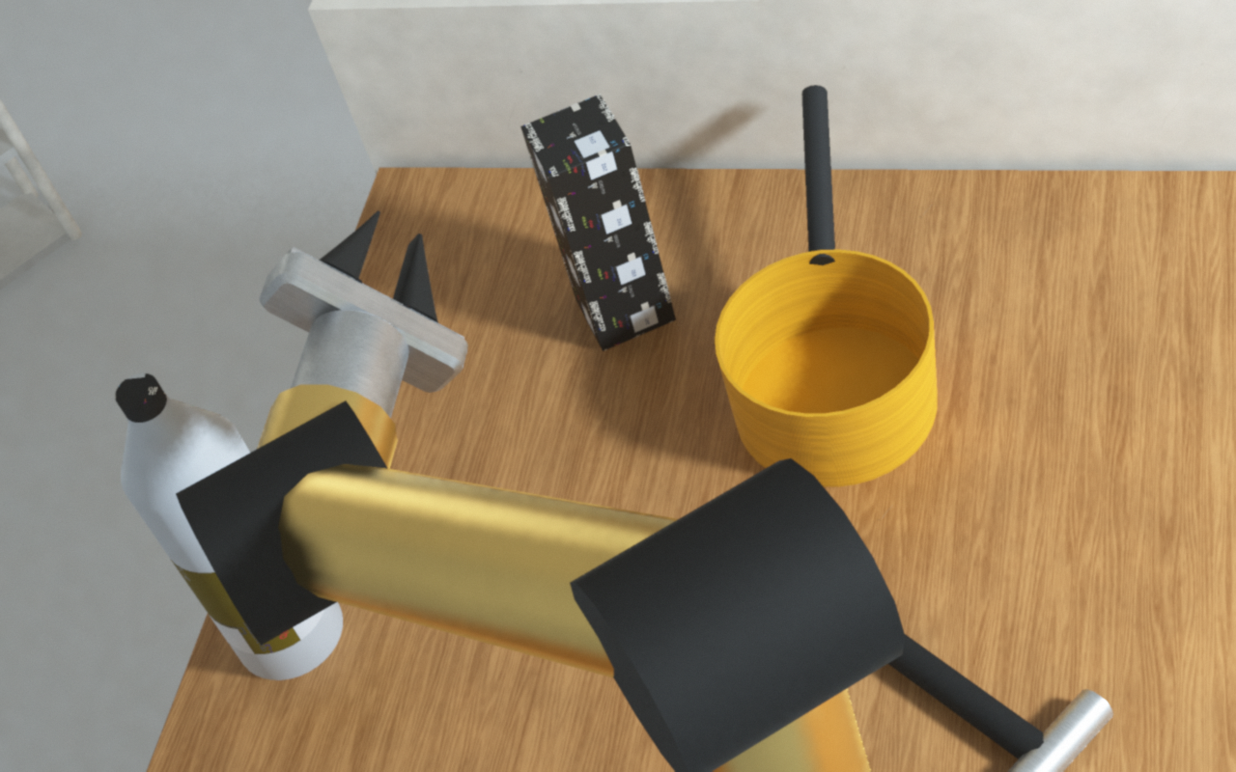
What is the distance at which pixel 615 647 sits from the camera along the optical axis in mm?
748

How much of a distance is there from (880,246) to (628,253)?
0.237m

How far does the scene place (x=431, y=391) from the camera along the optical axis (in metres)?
1.140

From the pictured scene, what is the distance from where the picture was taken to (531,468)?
1504 millimetres

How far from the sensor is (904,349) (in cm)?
150.1

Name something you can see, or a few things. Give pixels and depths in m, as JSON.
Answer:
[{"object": "box", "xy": [600, 220], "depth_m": 1.459}]

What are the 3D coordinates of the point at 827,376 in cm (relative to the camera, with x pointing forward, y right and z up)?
(149.9, 17.3, 0.8)

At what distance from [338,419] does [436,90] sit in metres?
0.740

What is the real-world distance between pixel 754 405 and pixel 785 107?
0.353 metres

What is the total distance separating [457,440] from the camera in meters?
1.538

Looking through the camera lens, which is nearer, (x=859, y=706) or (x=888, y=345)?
(x=859, y=706)

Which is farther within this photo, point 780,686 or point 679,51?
point 679,51

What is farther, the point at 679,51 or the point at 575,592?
the point at 679,51

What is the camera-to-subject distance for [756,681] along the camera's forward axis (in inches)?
28.85

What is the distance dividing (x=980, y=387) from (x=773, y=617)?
77.6 centimetres

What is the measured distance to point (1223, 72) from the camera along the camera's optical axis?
4.880 feet

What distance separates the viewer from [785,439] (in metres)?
1.398

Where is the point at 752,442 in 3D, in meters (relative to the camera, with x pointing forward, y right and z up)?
(1.441, 0.107, -0.045)
